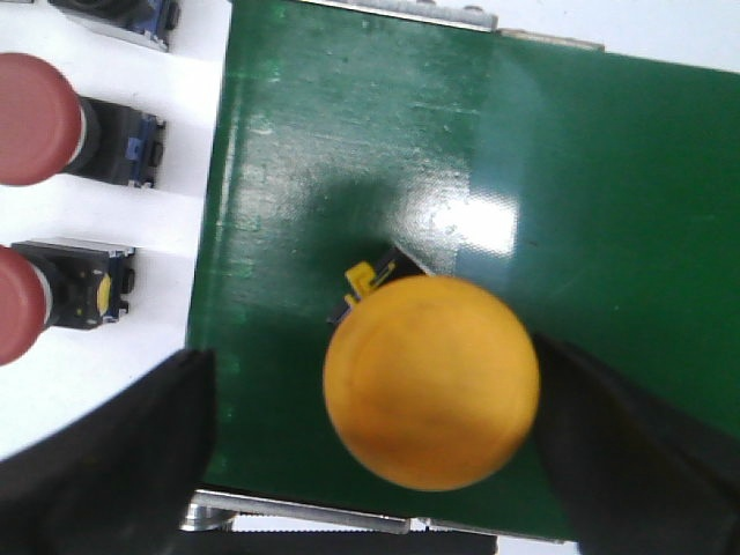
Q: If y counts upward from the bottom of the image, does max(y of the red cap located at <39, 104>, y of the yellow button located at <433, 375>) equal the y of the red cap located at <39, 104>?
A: yes
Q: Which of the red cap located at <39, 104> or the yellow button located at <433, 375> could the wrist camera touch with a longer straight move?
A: the red cap
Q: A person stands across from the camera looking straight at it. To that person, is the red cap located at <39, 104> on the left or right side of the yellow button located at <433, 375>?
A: right
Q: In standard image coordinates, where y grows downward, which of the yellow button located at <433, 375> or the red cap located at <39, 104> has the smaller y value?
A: the red cap
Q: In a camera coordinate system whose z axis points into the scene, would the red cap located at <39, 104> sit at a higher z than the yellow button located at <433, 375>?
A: yes
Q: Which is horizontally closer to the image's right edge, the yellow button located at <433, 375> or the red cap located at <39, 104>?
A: the yellow button
